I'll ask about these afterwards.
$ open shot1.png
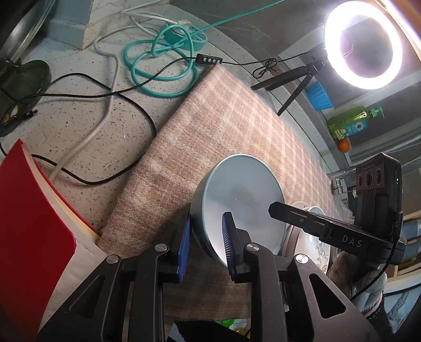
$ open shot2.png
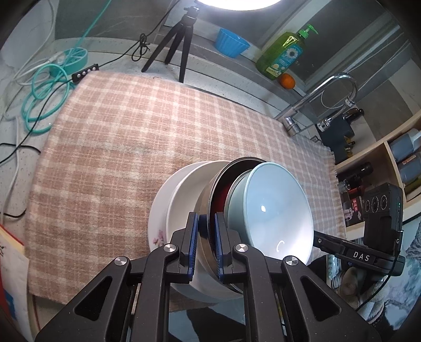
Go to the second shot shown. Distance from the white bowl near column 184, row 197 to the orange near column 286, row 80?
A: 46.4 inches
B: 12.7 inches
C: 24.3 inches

C: 24.3 inches

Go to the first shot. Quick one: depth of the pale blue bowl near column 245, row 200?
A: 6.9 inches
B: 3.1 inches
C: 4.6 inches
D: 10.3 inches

A: 6.9 inches

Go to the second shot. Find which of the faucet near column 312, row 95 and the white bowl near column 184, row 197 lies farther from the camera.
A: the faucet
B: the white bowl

A: the faucet

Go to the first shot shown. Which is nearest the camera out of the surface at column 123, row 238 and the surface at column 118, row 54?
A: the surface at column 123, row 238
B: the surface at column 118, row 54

A: the surface at column 123, row 238

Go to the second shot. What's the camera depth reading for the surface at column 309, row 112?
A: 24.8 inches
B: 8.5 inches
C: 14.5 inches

A: 24.8 inches

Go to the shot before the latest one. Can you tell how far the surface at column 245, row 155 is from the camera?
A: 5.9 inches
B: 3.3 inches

A: 5.9 inches

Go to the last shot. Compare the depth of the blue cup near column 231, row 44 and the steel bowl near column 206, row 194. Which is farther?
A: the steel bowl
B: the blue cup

B: the blue cup

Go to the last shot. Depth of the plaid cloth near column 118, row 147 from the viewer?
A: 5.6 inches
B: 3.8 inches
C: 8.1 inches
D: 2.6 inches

C: 8.1 inches

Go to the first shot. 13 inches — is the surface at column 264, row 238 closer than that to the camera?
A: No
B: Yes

B: Yes

